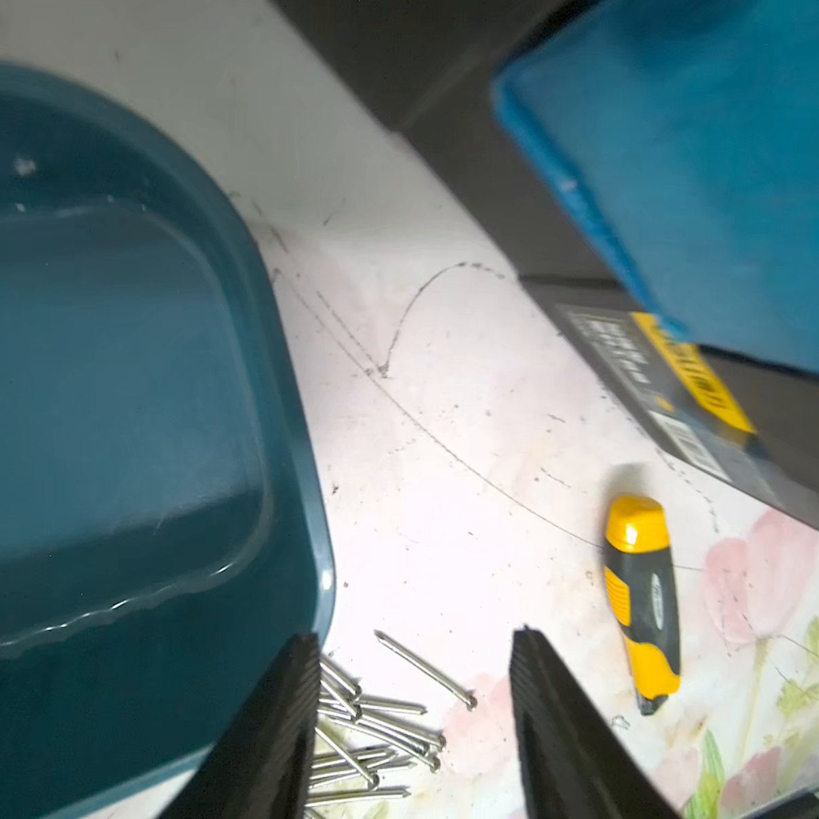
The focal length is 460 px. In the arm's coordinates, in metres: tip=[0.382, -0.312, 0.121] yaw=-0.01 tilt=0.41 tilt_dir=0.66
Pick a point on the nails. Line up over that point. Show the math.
Nails: pixel (379, 734)
Going straight down, the gripper lands at: (334, 473)
Gap right in the image ~ 0.018 m
Gap up in the image ~ -0.136 m
Image right, in the arm's axes = (cos(yaw), sin(yaw)) = (cos(-0.01), sin(-0.01)) = (1.000, -0.010)
Image up, in the arm's axes = (-sin(yaw), cos(yaw)) = (0.010, 1.000)
Move = gap right * image right + gap up * image up = 0.018 * (1.000, -0.010) + (-0.136) * (0.010, 1.000) = (0.017, -0.136) m
New position = tip + move = (0.382, -0.312) + (0.017, -0.136) = (0.399, -0.448) m
Length of the move = sqrt(0.017**2 + (-0.136)**2) = 0.137 m
Lined up before the move (within 0.02 m)? 0.137 >= 0.02, so no
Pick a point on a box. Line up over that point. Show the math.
Box: pixel (16, 425)
Going straight down, the gripper lands at: (334, 473)
Gap right in the image ~ -0.103 m
Gap up in the image ~ 0.029 m
Image right, in the arm's axes = (cos(yaw), sin(yaw)) = (cos(-0.01), sin(-0.01)) = (1.000, -0.010)
Image up, in the arm's axes = (-sin(yaw), cos(yaw)) = (0.010, 1.000)
Move = gap right * image right + gap up * image up = -0.103 * (1.000, -0.010) + 0.029 * (0.010, 1.000) = (-0.103, 0.030) m
New position = tip + move = (0.382, -0.312) + (-0.103, 0.030) = (0.279, -0.282) m
Length of the move = sqrt((-0.103)**2 + 0.030**2) = 0.107 m
Lined up before the move (within 0.02 m)? 0.107 >= 0.02, so no
